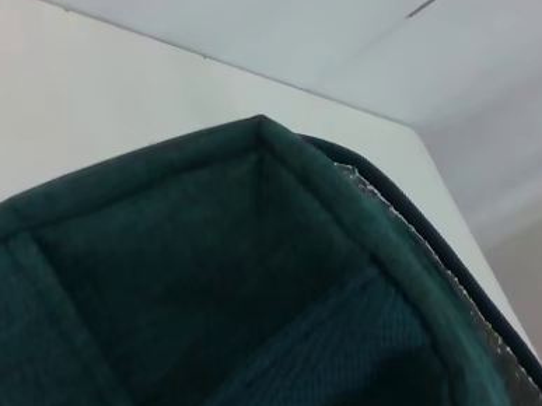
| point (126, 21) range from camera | 52 cm |
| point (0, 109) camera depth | 40 cm |
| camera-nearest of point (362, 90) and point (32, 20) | point (32, 20) |
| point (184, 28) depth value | 55 cm |
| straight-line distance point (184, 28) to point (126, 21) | 4 cm |
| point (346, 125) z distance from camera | 74 cm |
